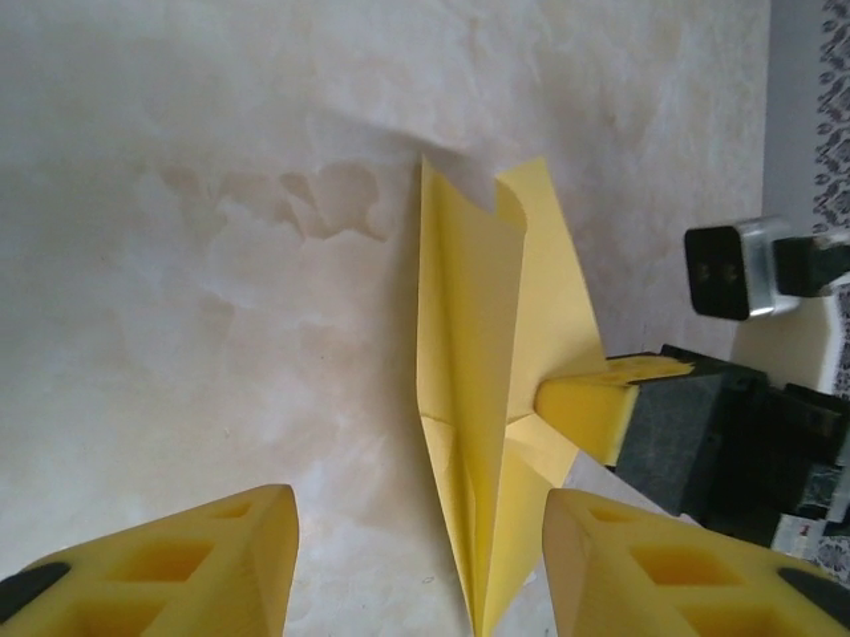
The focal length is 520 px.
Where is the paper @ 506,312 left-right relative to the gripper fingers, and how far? Looks like 0.028 m to the right.
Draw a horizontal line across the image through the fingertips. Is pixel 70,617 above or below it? In the image, pixel 70,617 is below the fingertips.
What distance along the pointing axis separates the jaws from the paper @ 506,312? 0.084 m.
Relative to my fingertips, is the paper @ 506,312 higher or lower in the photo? The paper @ 506,312 is higher in the photo.
